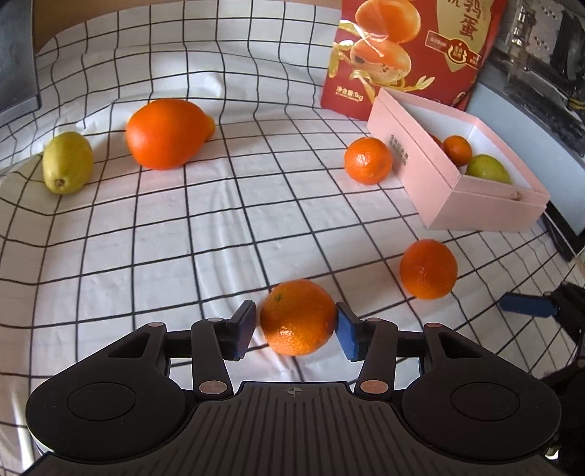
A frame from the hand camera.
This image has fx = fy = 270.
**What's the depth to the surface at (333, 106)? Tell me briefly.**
Roughly 38.0 cm.

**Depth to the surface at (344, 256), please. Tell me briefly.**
21.1 cm from the camera.

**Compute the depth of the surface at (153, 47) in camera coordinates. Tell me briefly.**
Around 25.2 cm.

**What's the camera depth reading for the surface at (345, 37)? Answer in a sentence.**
The depth is 29.9 cm.

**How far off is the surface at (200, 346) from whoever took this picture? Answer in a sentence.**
Its depth is about 7.9 cm.

